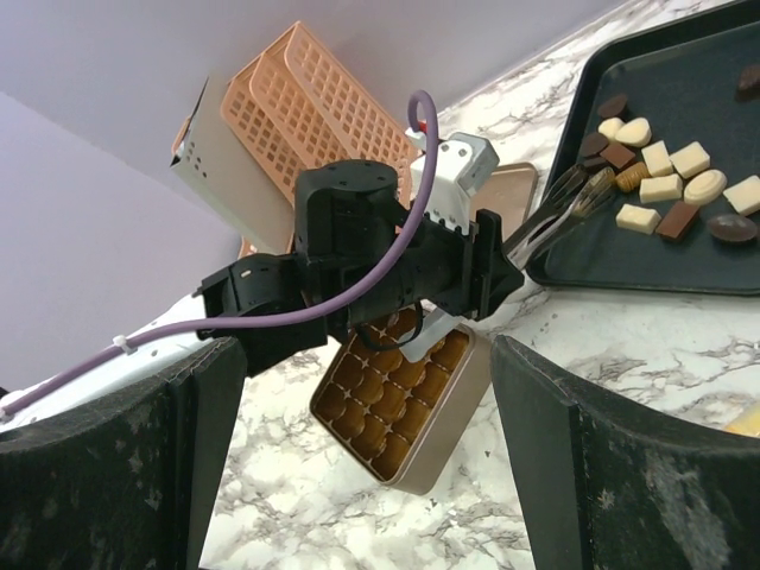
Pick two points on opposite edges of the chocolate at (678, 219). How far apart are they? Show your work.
Real span ≈ 4.0 cm
Edge pixels: (665, 238), (691, 204)
Span in the image = sqrt((691 - 665)^2 + (238 - 204)^2) = 43 px
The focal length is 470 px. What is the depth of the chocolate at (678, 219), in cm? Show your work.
Depth = focal length * real span / span in the image = 470 * 4.0 / 43 = 43.7 cm
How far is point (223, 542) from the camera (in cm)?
67.3
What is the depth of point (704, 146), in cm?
45.9
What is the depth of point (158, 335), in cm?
32.2
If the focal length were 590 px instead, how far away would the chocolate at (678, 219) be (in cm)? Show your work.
Depth = focal length * real span / span in the image = 590 * 4.0 / 43 = 54.9 cm
